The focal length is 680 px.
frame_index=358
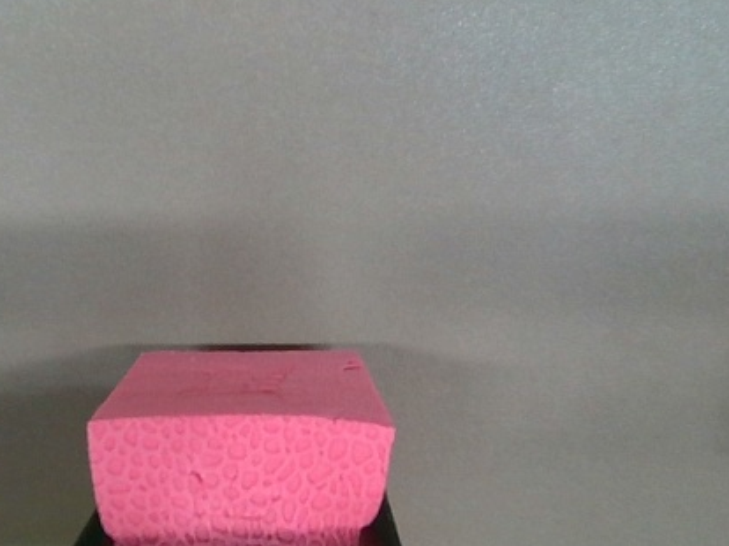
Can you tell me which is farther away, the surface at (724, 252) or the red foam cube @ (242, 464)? the surface at (724, 252)
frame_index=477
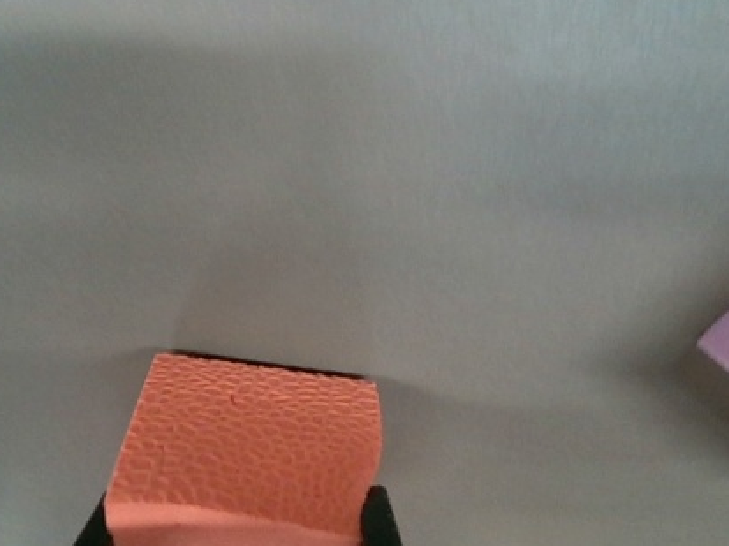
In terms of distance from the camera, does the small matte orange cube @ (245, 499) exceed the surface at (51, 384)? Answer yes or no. no
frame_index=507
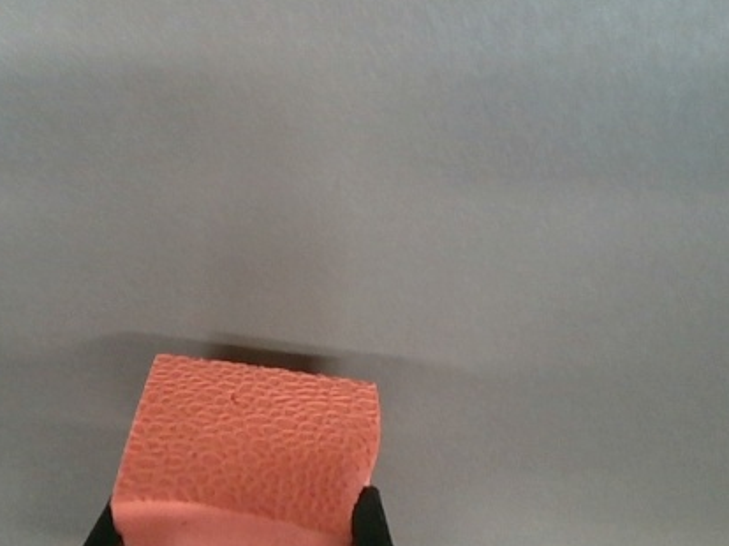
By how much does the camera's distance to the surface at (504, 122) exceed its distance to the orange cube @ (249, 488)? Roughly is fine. 55mm
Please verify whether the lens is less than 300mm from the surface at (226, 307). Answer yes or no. yes
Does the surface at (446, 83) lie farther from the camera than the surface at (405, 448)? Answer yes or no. no
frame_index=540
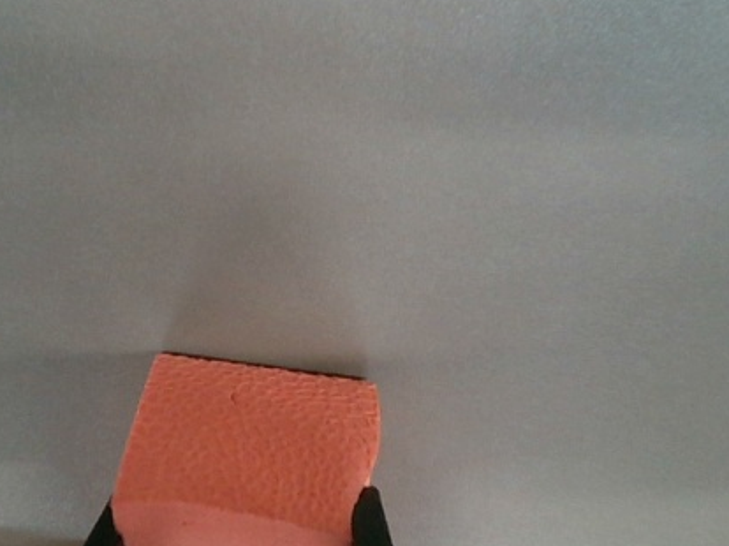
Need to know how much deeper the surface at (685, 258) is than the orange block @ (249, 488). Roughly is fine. 49mm
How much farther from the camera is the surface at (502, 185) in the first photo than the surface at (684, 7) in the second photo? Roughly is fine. 44mm
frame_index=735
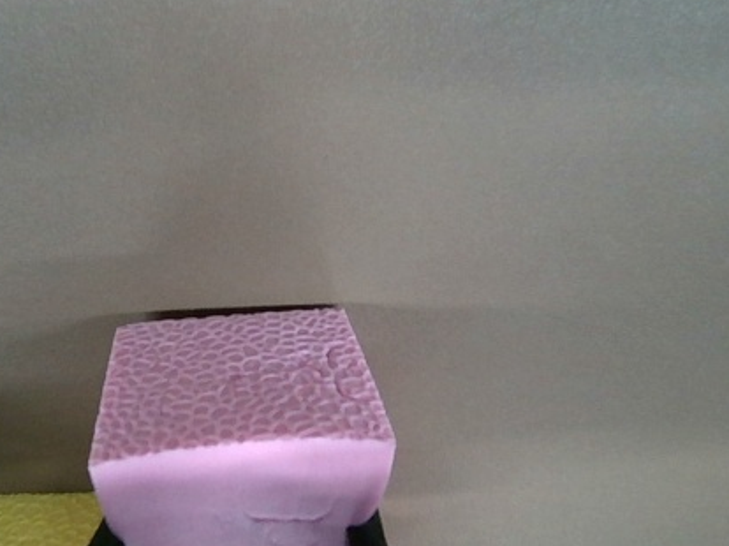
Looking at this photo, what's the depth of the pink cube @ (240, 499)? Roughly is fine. 126mm
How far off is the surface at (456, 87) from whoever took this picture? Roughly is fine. 167mm
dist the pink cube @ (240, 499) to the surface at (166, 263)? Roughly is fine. 73mm
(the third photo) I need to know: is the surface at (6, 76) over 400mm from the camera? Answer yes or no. no
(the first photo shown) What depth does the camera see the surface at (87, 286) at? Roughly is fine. 201mm
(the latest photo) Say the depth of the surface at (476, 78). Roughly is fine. 166mm
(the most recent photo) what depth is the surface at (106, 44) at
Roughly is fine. 153mm
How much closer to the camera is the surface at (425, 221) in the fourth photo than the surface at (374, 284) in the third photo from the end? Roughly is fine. 29mm
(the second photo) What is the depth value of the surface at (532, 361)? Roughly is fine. 193mm
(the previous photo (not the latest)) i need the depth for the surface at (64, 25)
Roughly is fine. 145mm
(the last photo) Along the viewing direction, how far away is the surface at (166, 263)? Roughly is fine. 176mm
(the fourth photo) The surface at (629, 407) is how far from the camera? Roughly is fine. 202mm
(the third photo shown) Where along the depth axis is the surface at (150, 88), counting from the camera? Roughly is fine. 180mm
